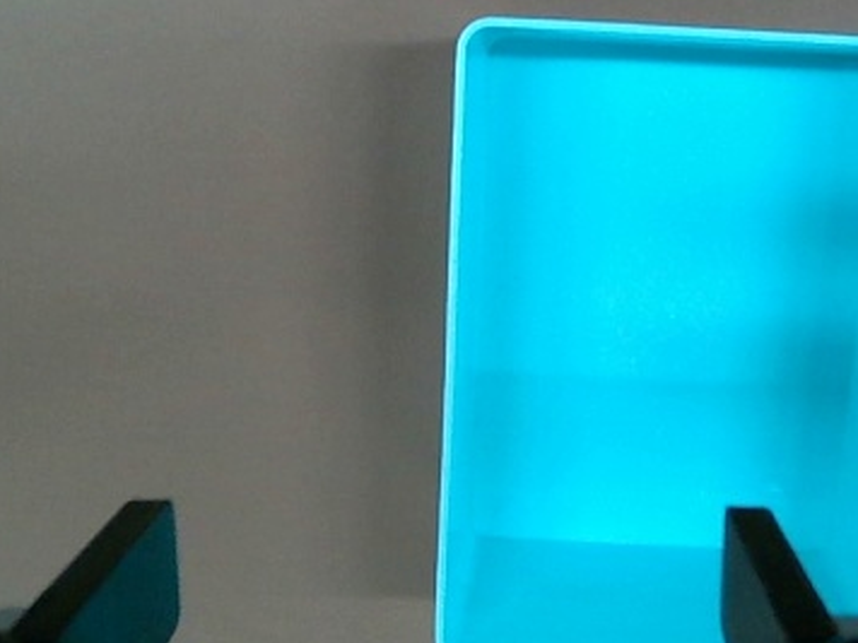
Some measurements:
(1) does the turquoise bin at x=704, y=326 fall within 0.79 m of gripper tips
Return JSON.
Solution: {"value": true}
